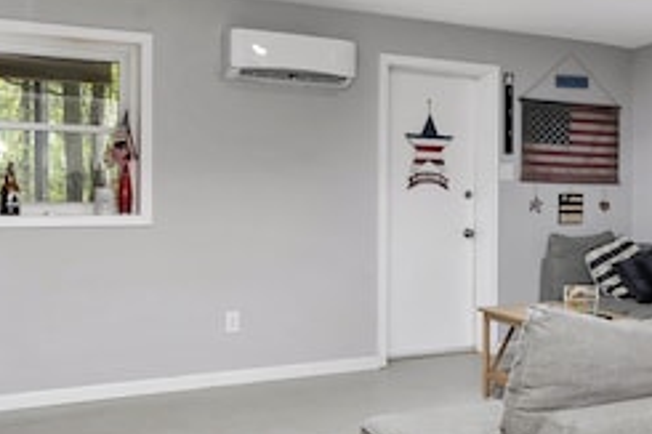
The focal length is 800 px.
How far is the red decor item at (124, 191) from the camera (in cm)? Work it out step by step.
Opposite edges: (125, 161), (125, 215)
True size: about 30.0 cm
Apparent size = 215 - 161 = 54 px
Distance from the camera = focal length * true size / apparent size = 800 * 30.0 / 54 = 444.4 cm
